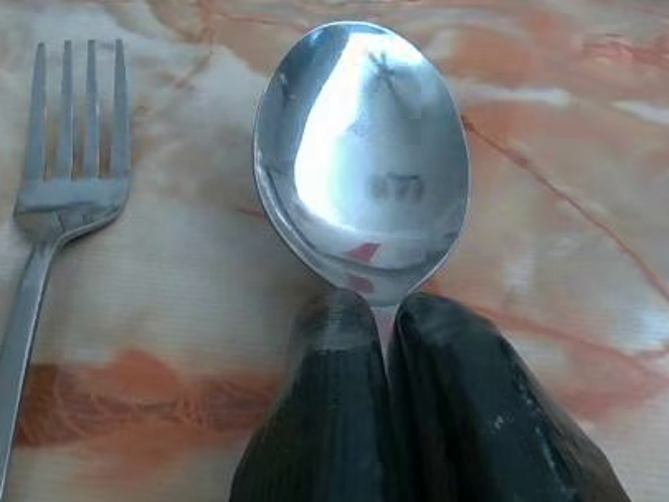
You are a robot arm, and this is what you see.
(1) Say the depth of the spoon seen at (364, 154).
Options: 8cm | 13cm
Solution: 13cm
(2) The fork seen at (71, 185) vs pixel (577, 56), which is nearer the lens?
Options: pixel (577, 56) | the fork seen at (71, 185)
Solution: the fork seen at (71, 185)
(3) Out of pixel (303, 127) and pixel (484, 134), which one is the farther away?
Options: pixel (484, 134) | pixel (303, 127)
Solution: pixel (484, 134)
